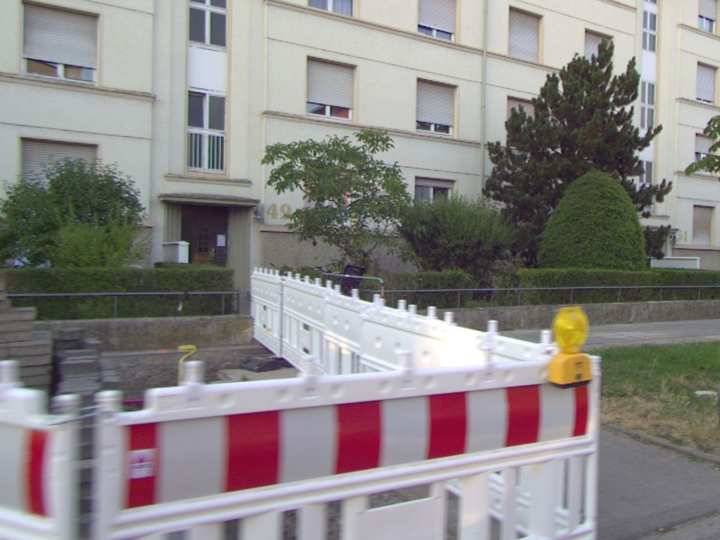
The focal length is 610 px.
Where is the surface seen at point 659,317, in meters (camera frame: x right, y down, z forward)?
(7.21, 1.11, 14.38)

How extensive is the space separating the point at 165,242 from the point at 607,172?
472 inches

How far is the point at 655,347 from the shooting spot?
363 inches

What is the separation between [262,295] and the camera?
9007 millimetres

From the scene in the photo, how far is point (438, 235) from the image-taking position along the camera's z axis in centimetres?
1430

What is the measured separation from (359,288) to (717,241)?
23.0 m

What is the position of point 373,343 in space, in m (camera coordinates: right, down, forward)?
(0.10, 0.53, 4.55)

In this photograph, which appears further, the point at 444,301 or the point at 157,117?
the point at 157,117

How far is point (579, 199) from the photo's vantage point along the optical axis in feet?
52.7

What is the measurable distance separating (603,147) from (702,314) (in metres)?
4.93

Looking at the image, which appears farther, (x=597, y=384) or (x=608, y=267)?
(x=608, y=267)

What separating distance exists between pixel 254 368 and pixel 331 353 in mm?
2080

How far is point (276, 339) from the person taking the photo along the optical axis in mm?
7801

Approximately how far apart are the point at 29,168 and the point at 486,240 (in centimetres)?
1080

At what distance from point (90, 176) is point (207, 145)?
4473mm

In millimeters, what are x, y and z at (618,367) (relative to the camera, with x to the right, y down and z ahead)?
(3368, 1220, 7798)

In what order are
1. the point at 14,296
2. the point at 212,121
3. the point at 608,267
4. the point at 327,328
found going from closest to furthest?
the point at 327,328 → the point at 14,296 → the point at 608,267 → the point at 212,121

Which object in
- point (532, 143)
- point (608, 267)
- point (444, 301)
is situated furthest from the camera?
point (532, 143)

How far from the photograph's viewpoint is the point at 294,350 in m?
6.99

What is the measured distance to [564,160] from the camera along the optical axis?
1712 cm

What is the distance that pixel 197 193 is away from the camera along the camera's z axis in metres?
15.9

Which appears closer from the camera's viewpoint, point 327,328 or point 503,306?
point 327,328

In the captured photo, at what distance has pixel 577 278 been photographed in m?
13.3
